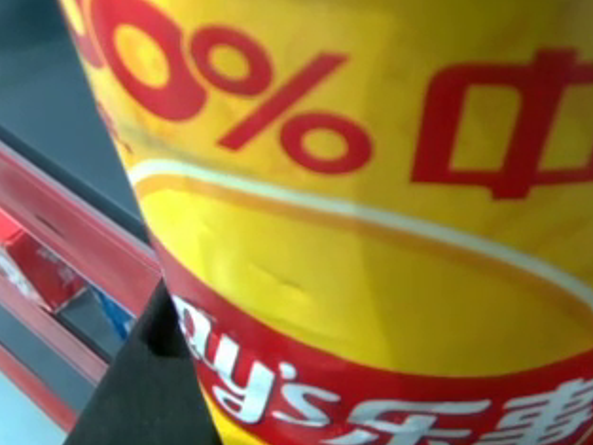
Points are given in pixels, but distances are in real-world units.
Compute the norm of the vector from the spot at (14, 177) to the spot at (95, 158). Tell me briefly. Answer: About 4 centimeters.
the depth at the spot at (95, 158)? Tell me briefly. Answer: It's 32 centimeters away.
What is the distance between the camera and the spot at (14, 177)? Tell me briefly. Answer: 32 centimeters.
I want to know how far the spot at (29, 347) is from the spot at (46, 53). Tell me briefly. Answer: ~76 centimeters
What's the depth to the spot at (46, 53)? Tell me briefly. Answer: Close to 38 centimeters.
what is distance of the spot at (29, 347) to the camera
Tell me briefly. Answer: It's about 102 centimeters away.
